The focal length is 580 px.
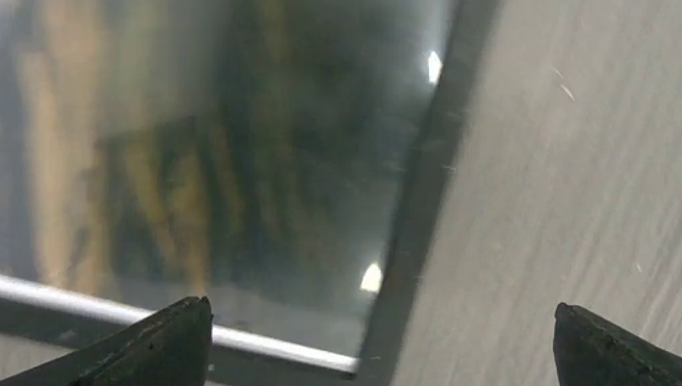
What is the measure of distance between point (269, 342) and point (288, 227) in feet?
0.208

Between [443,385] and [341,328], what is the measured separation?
0.068 meters

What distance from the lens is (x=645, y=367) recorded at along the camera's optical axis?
0.091 metres

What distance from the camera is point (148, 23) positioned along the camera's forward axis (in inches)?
10.70

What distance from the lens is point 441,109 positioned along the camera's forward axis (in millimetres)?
276

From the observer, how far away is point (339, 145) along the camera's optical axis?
0.919 ft

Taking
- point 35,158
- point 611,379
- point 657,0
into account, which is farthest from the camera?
point 35,158

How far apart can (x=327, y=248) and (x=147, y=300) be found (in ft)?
0.319

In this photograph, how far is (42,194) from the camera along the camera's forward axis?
29.4 centimetres

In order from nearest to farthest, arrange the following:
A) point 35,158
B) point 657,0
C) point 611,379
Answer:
1. point 611,379
2. point 657,0
3. point 35,158

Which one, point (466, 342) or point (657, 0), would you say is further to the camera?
point (466, 342)

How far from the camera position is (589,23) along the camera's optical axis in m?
0.264

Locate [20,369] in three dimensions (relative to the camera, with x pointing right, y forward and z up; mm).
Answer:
(-177, 329, -98)

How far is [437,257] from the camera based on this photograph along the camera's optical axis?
0.969ft

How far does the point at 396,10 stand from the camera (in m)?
0.269

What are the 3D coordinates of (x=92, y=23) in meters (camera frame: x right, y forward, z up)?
(-0.109, 0.273, 0.074)

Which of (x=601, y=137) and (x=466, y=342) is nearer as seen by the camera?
(x=601, y=137)

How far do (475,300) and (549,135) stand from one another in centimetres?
9.3

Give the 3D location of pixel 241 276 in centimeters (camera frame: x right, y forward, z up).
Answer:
(-5.0, 29.7, -4.3)

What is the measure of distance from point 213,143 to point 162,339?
0.174 metres

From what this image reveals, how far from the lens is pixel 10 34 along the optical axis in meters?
0.278

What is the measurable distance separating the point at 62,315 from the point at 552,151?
26.2cm
